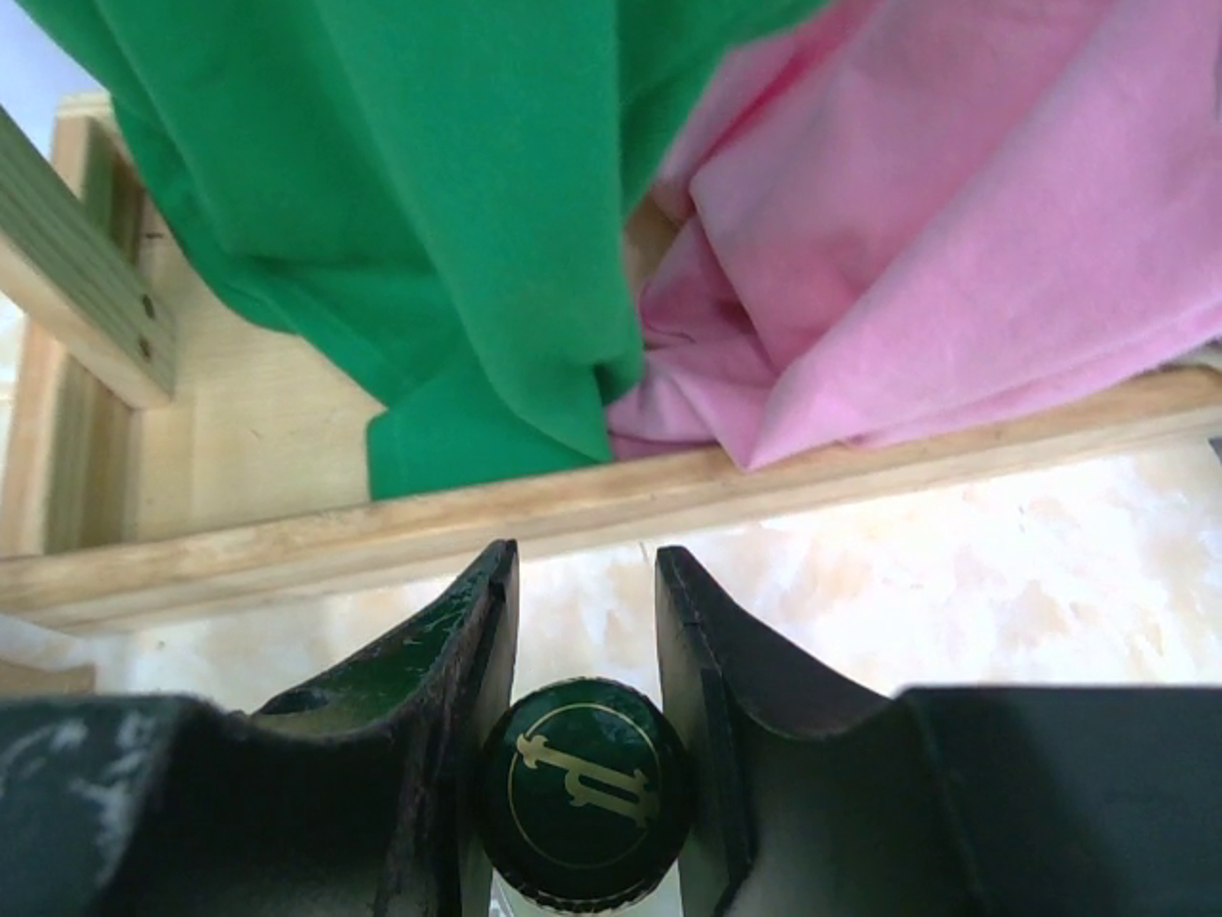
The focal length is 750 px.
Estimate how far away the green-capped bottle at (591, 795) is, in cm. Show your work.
True size: about 2.7 cm
Edges: (478, 795), (692, 795)
Apparent size = 692 - 478 = 214 px
Depth = focal length * true size / apparent size = 750 * 2.7 / 214 = 9.5 cm
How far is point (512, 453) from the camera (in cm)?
28.1
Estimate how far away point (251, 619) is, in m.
0.290
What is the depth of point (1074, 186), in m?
0.149
